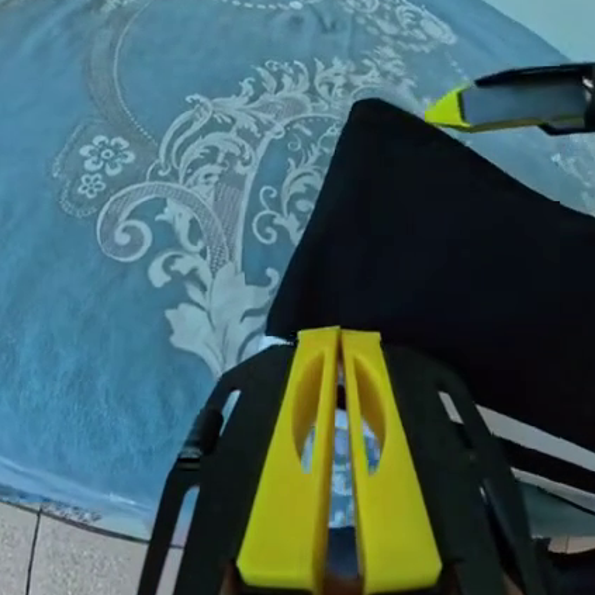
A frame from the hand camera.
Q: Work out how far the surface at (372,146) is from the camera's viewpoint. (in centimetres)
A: It's roughly 50.3 cm from the lens.
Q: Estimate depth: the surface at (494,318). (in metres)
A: The surface at (494,318) sits about 0.438 m away.
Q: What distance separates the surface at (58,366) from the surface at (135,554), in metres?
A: Just about 0.999 m.
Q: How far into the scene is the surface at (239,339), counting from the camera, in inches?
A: Approximately 14.8 in.
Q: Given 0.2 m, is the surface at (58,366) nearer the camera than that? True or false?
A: false
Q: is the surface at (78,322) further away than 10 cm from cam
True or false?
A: true
